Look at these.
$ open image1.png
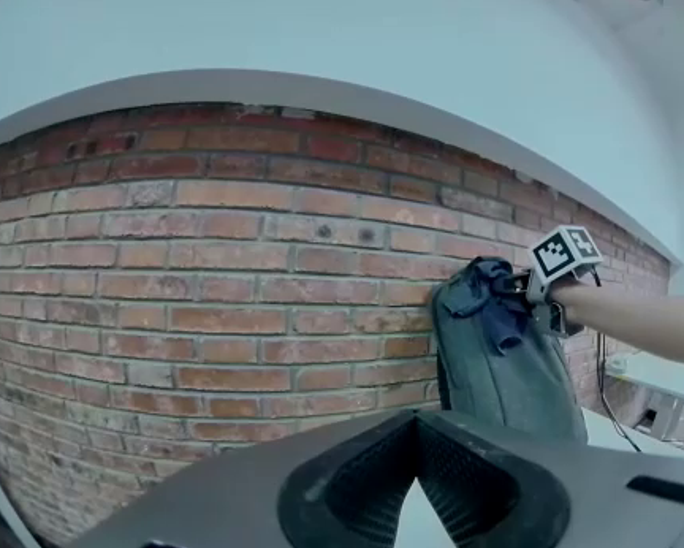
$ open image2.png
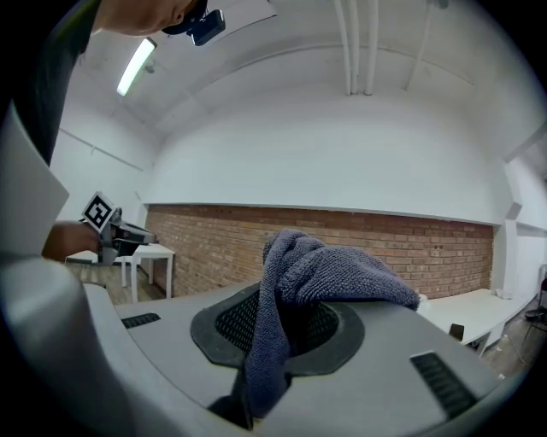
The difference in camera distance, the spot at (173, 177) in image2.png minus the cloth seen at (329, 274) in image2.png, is 1.539m.
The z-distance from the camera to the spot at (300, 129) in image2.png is 1.016m.
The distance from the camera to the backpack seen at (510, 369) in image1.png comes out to 0.293m.
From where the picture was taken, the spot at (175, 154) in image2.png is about 1.765m away.
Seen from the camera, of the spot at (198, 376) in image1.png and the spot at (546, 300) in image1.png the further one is the spot at (198, 376) in image1.png.
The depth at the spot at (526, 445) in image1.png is 0.053m.
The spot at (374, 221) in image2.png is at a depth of 0.847m.
